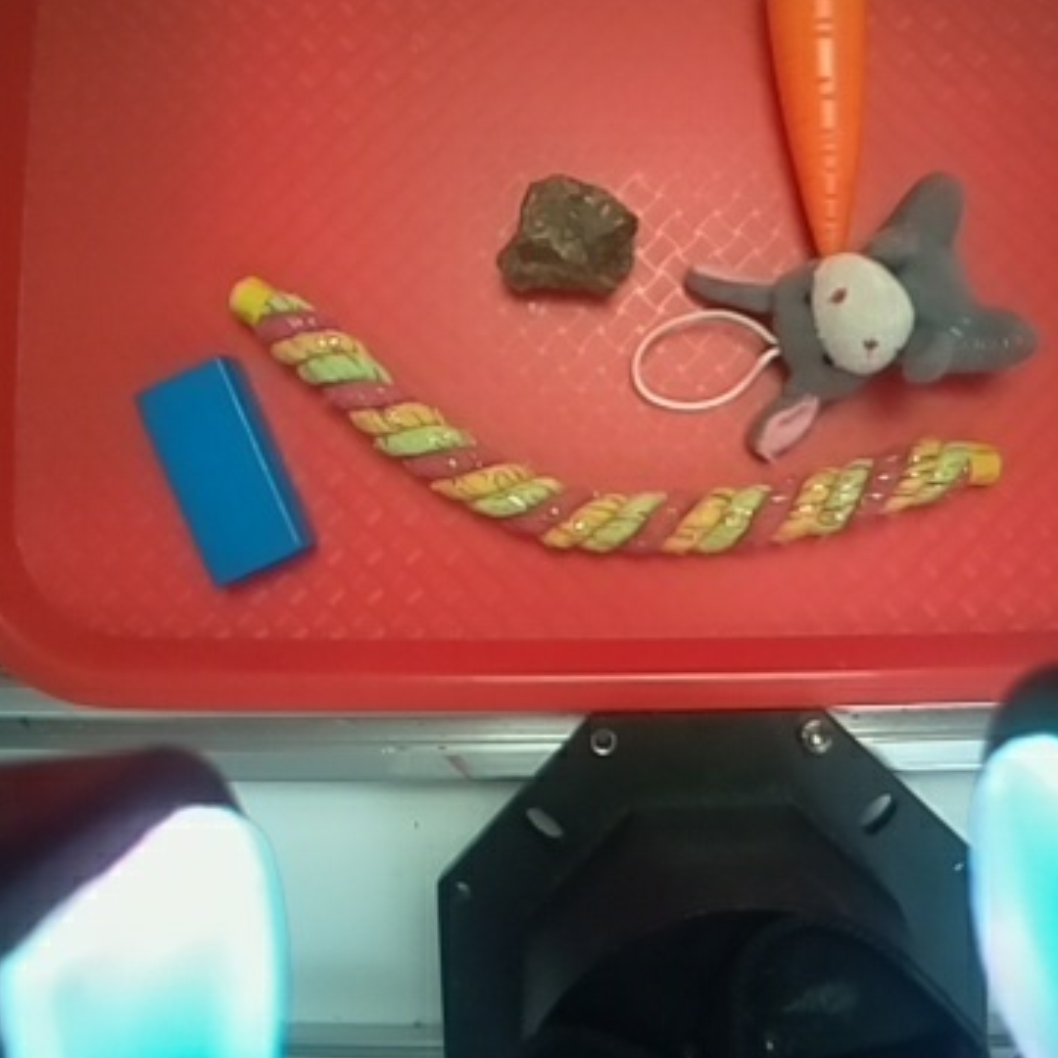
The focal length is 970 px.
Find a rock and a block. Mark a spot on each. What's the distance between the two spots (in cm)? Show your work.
Rock: at (568, 236), depth ≈ 25.6 cm
Block: at (221, 471), depth ≈ 26.6 cm
Difference across the image ≈ 11.5 cm
Depth difference = 26.6 - 25.6 = 1.0 cm
Total distance = √(difference across the image² + depth difference²) = √(11.5² + 1.0²) = 11.5 cm
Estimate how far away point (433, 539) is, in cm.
27.8
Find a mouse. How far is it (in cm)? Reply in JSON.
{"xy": [877, 315], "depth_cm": 24.5}
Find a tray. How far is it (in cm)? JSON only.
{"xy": [98, 101], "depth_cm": 28.4}
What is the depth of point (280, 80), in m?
0.285
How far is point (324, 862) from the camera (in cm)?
27.8
